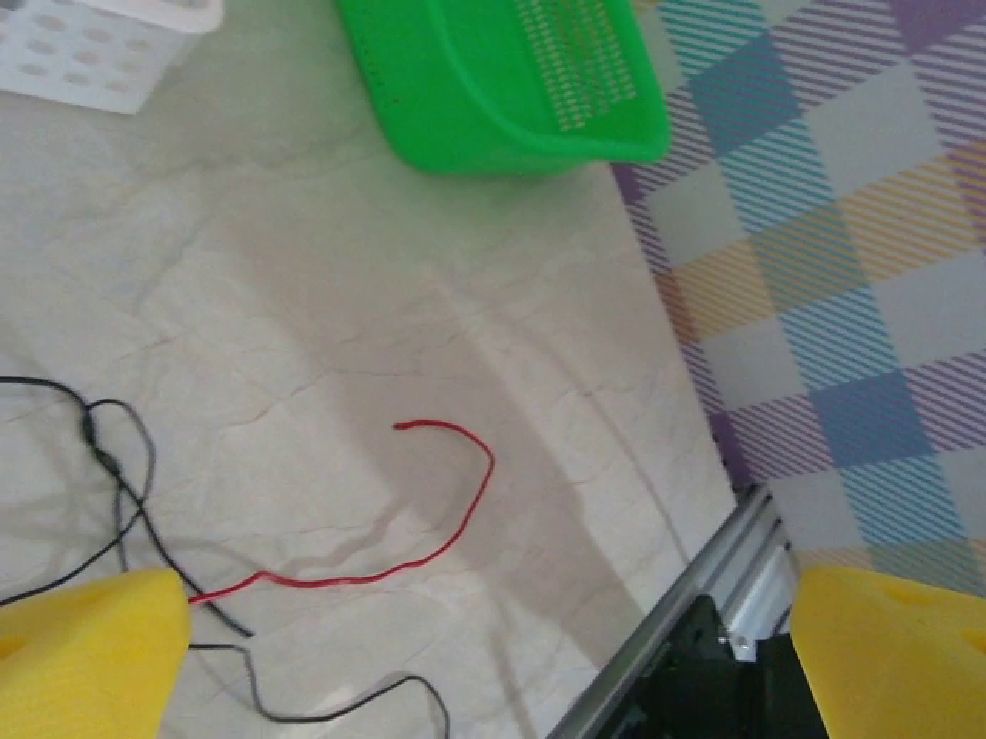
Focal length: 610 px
the white basket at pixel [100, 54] distance to camera = 23.6 cm
the white basket lateral displacement relative to the gripper = 15.1 cm left
up/down move to align with the white basket (tool frame) = 8.1 cm up
